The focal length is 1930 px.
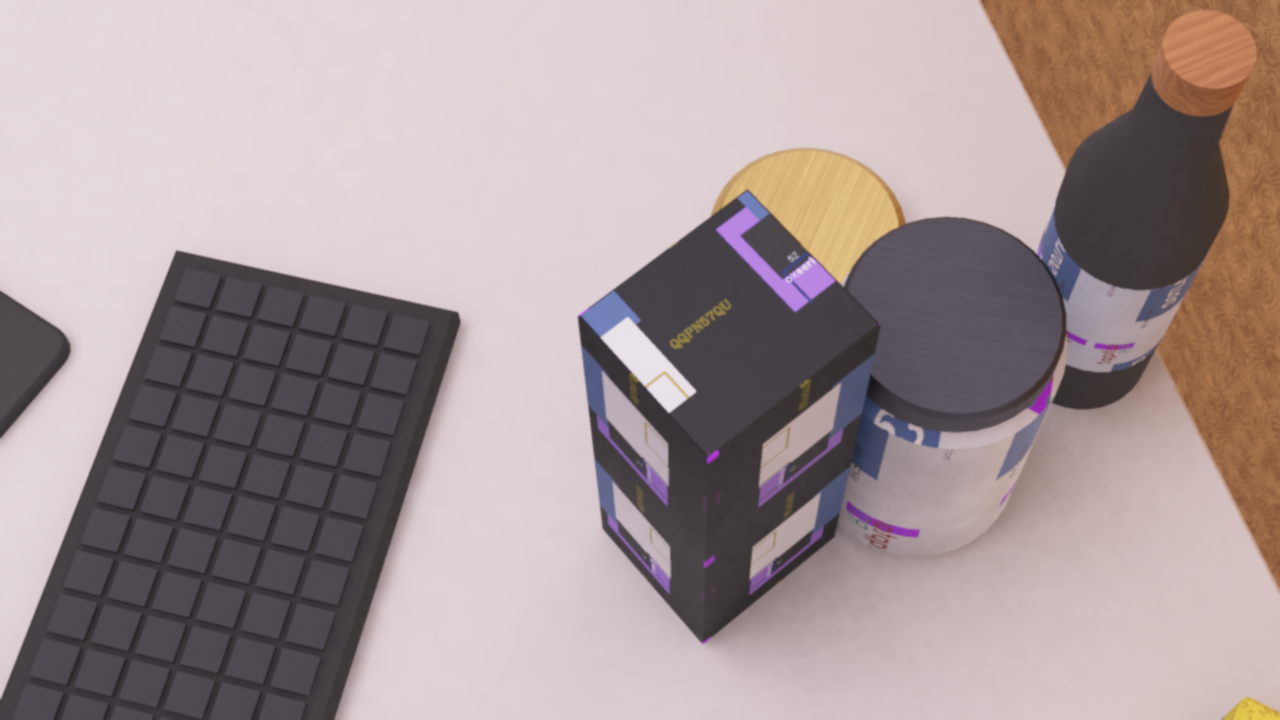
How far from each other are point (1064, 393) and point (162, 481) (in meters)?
0.379

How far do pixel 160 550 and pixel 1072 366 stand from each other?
14.96 inches

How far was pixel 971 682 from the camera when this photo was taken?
776 millimetres

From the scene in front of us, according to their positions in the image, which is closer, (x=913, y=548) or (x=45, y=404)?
(x=913, y=548)

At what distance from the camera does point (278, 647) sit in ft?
2.537

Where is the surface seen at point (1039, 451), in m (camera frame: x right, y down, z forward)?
(0.169, 0.039, 0.816)

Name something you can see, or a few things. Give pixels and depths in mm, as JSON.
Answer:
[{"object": "box", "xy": [725, 411], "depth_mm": 601}]

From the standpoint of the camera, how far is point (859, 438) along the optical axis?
709mm

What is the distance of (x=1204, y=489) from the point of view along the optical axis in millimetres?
807

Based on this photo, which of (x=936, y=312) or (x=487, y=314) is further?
(x=487, y=314)

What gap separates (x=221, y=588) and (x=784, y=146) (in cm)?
31.8

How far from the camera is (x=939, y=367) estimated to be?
67.3 cm

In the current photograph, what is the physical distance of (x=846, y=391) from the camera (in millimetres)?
644

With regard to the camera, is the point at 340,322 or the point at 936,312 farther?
the point at 340,322

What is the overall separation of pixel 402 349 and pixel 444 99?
5.37 inches

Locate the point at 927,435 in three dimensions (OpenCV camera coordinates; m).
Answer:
(0.102, 0.027, 0.681)

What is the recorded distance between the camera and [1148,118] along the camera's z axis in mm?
651

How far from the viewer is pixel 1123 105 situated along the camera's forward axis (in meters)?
1.076
